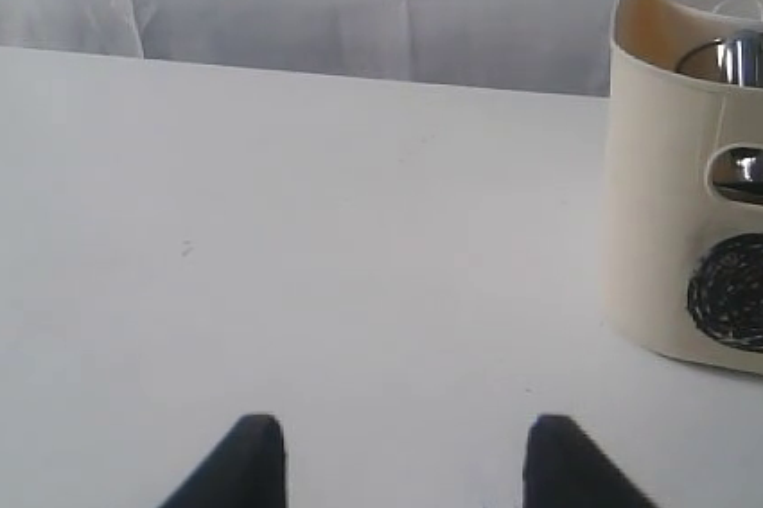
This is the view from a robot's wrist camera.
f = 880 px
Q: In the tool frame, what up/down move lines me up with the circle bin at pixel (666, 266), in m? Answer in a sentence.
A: The up/down offset of the circle bin at pixel (666, 266) from the tool axis, in the gripper frame, is 0.076 m down.
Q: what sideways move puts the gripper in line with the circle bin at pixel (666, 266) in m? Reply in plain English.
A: 0.119 m right to line up with the circle bin at pixel (666, 266).
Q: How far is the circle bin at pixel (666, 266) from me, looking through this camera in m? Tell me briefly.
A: Estimated at 0.392 m.
